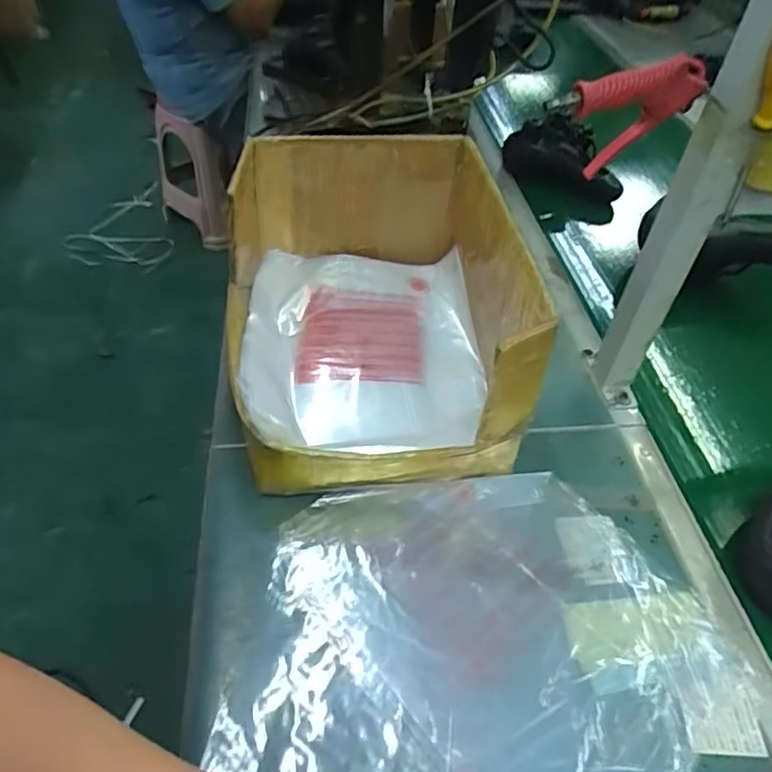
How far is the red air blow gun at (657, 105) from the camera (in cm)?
58.9
